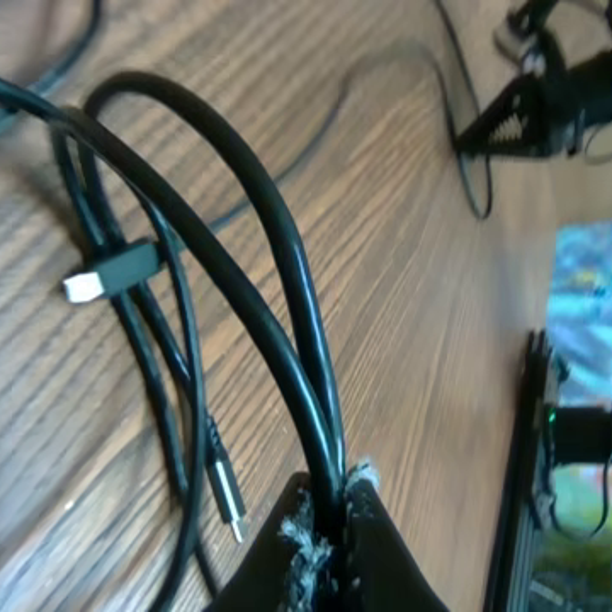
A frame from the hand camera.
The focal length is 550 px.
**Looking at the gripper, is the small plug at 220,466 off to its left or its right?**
Aligning the TCP with the small plug at 220,466 requires a shift to the left.

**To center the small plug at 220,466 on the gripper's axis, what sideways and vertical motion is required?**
In the tool frame, pointing the fingers straight at the small plug at 220,466 calls for a shift of 4.1 cm left and 6.2 cm down.

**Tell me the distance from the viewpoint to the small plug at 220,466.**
The distance from the camera to the small plug at 220,466 is 19.1 cm.

